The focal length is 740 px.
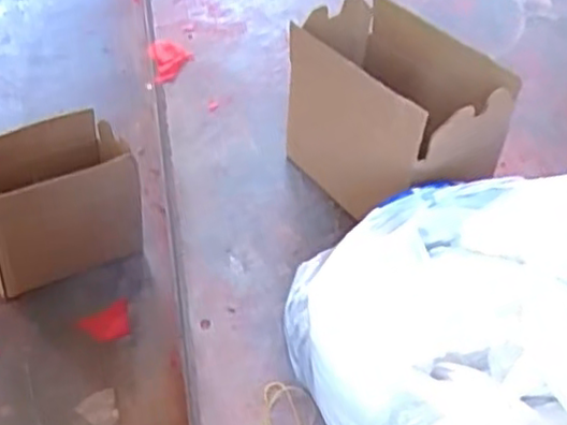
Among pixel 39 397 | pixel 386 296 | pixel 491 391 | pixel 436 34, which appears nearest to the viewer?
pixel 491 391

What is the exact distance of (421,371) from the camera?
53.5 centimetres

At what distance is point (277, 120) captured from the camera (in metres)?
0.910

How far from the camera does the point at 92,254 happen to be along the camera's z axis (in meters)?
0.946

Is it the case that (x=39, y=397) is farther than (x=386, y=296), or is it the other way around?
(x=39, y=397)

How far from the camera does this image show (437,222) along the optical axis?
0.649 metres

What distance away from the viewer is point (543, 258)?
2.039 ft

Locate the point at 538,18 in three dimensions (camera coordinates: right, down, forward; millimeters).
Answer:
(355, -276, 1094)

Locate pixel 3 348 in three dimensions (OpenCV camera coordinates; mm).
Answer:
(-344, 168, 877)

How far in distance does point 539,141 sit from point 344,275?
1.360ft

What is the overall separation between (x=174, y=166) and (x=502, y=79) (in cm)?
38.3

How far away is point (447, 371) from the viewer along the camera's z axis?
53.6 centimetres

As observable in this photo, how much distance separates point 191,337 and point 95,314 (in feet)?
0.944

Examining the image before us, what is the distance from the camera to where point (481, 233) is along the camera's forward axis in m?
0.641

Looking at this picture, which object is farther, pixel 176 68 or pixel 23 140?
pixel 176 68

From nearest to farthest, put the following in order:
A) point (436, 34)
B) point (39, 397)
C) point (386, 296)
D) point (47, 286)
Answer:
point (386, 296), point (436, 34), point (39, 397), point (47, 286)

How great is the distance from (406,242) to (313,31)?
0.271 meters

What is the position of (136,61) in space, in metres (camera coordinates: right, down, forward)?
(-0.256, -0.264, 1.254)

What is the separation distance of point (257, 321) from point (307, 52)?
0.273 meters

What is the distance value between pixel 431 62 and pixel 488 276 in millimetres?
225

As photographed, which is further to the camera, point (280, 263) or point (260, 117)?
point (260, 117)

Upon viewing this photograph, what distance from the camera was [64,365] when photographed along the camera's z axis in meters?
0.868

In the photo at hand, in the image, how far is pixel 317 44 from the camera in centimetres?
73.6
